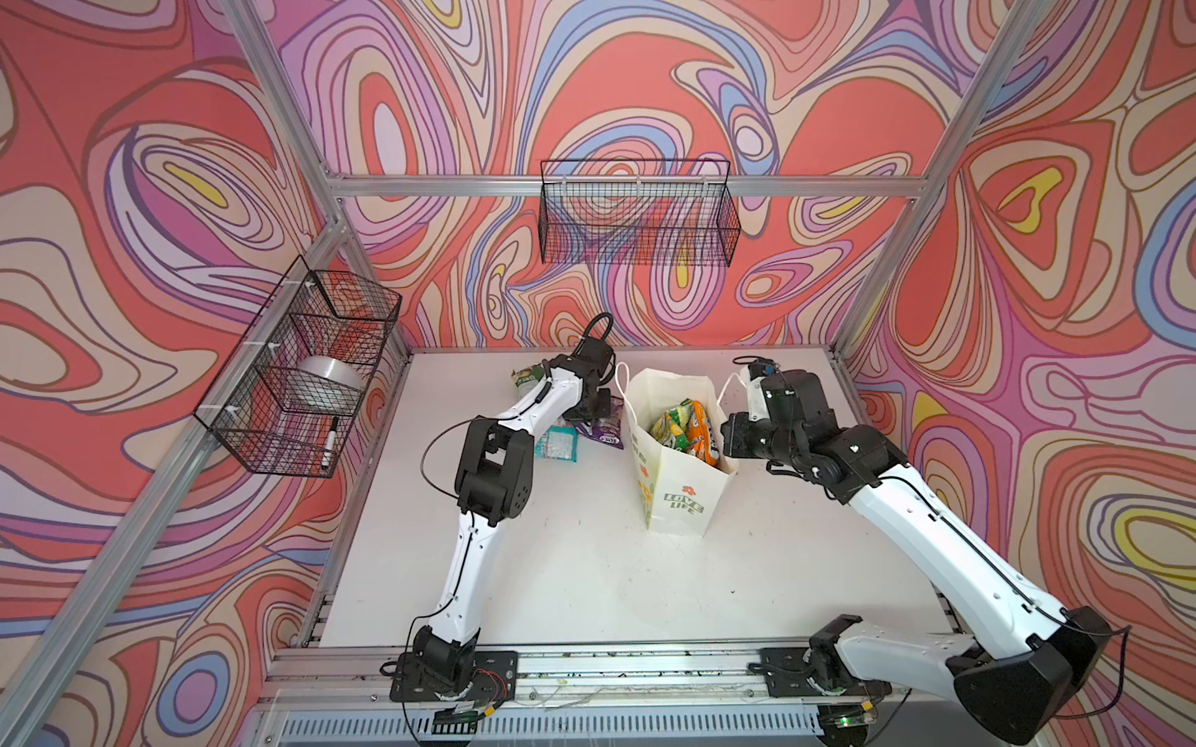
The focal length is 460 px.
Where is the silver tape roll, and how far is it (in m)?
(332, 373), 0.747 m
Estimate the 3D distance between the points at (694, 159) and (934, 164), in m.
0.473
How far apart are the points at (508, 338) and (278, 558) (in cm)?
70.0
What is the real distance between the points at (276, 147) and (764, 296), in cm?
106.3
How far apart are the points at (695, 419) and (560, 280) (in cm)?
49.6
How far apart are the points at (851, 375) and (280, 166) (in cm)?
137.4
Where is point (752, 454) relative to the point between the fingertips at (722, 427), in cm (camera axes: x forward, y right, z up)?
-9.8, 1.7, -3.2
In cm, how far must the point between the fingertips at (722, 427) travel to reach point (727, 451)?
10.7
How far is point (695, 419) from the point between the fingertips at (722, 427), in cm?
11.0
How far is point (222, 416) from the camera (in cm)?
62.5
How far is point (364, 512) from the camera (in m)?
0.936
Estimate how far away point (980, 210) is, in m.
0.814
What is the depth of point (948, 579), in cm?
40.9
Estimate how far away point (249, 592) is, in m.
0.721
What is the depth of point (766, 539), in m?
0.908
